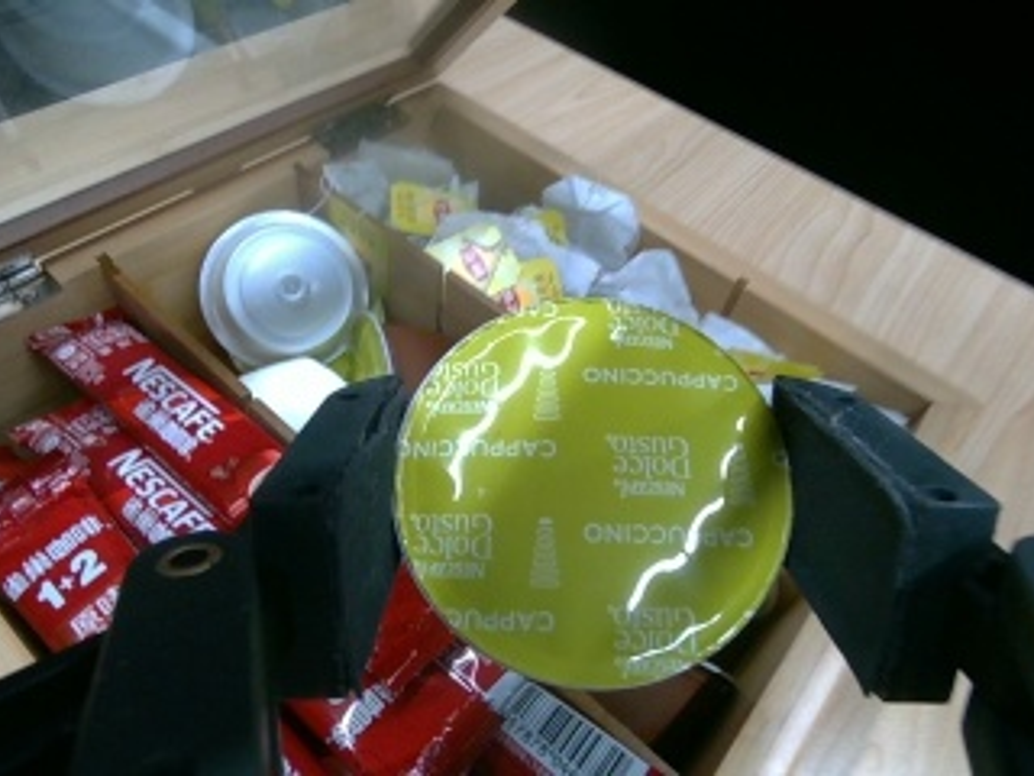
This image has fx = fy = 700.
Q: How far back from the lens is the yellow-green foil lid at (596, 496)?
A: 8.1 centimeters
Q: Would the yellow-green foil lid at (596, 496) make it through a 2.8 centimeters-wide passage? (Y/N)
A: N
